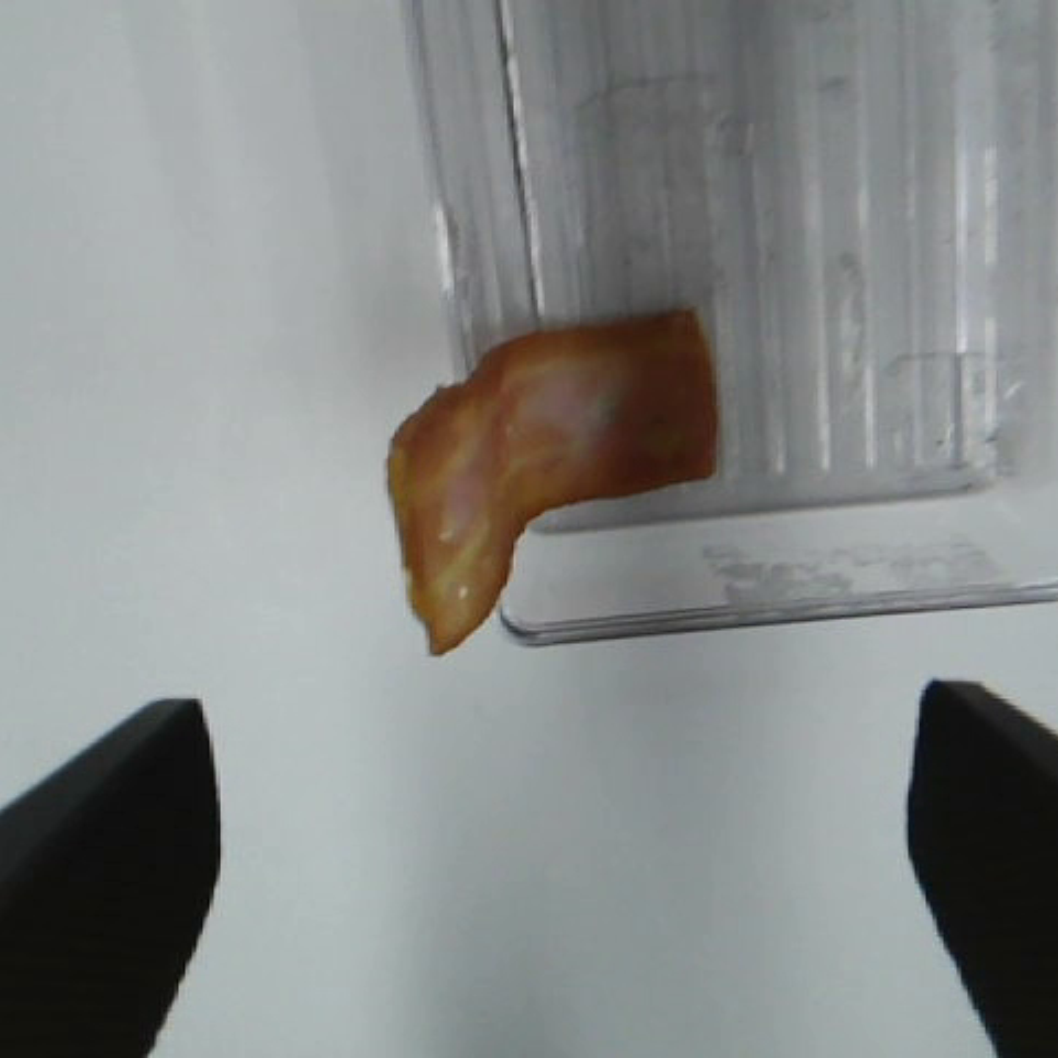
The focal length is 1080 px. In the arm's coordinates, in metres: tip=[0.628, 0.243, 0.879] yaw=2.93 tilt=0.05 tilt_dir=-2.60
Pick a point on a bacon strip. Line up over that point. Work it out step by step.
Bacon strip: at (578, 413)
Going straight down, the gripper lands at: (528, 428)
Error right in the picture ≈ 0.012 m
Error up in the picture ≈ 0.001 m
Picture right, in the arm's axes = (cos(yaw), sin(yaw)) = (cos(2.93), sin(2.93)) = (-0.978, 0.210)
Picture up, in the arm's axes = (-sin(yaw), cos(yaw)) = (-0.210, -0.978)
Move = error right × picture right + error up × picture up = 0.012 × (-0.978, 0.210) + 0.001 × (-0.210, -0.978) = (-0.012, 0.002) m
Goal = tip + move = (0.628, 0.243) + (-0.012, 0.002) = (0.616, 0.245) m
Distance to move = √((-0.012)² + 0.002²) = 0.012 m
Lined up before moving (within 0.02 m)? 0.012 < 0.02, so yes
